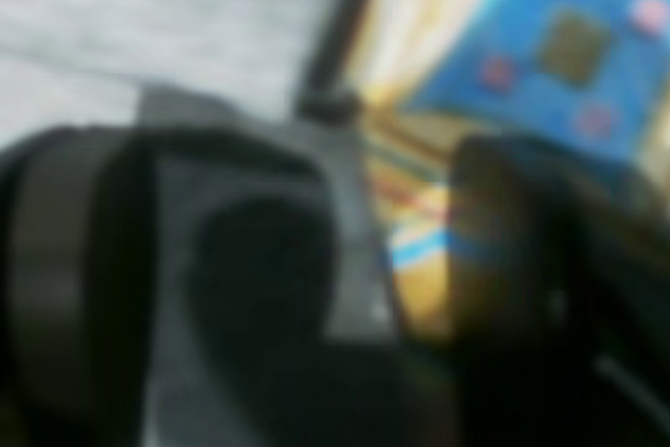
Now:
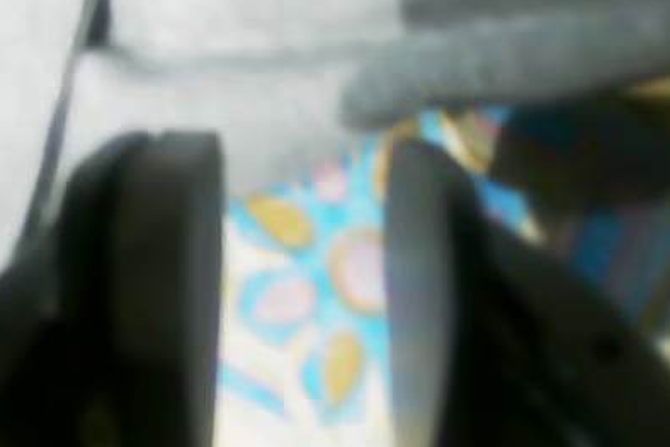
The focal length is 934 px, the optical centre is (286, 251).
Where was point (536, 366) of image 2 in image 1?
on the gripper
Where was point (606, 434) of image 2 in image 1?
on the gripper
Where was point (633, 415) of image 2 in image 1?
on the gripper
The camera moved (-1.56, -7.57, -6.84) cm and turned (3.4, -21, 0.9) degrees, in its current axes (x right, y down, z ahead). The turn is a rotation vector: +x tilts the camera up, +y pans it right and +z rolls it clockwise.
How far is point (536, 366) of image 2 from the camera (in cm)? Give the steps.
Same point in image 1: it moves with the camera, so can't triangulate
Depth by eye ≈ 8.2 cm
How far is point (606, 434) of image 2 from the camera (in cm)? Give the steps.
Same point in image 1: it moves with the camera, so can't triangulate
Depth by eye ≈ 7.1 cm
